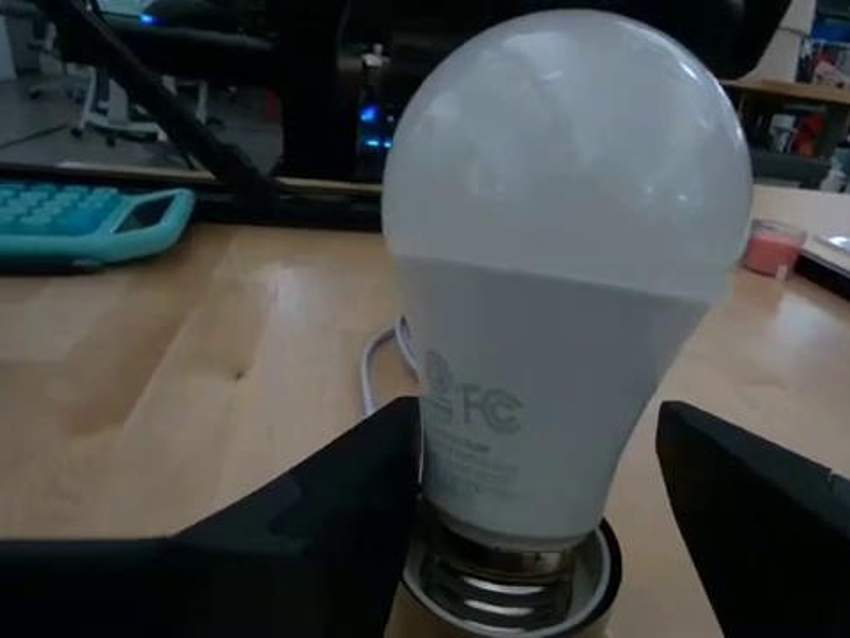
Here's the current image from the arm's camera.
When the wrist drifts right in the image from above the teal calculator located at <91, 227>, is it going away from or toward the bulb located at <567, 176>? toward
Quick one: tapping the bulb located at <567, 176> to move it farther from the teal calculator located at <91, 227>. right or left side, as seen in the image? left
